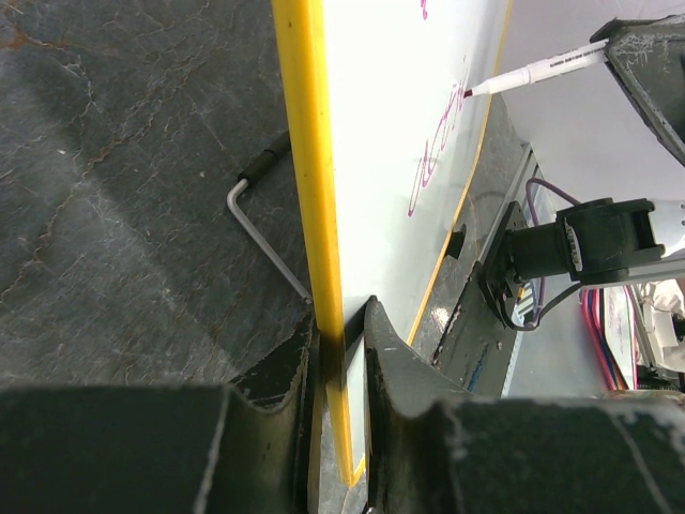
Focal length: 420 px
Measure how far the spot at pixel (437,95) and the spot at pixel (227,210) are from each other. [inches] Digits only.
Answer: 4.8
Do you think the spot at pixel (227,210) or the spot at pixel (437,95) is closer to the camera?
Answer: spot at pixel (437,95)
Work out how far the spot at pixel (596,25) is from the camera's viewpoint. [inches] Digits only.
Answer: 23.5
So how far away from us is the spot at pixel (200,23) in this picture? [inches] Digits only.
Answer: 9.1
Which is closer: the spot at pixel (476,117), the spot at pixel (209,274)?
Answer: spot at pixel (209,274)
What's the range from the camera to the spot at pixel (465,379)? [inches] Digits only.
Answer: 15.3
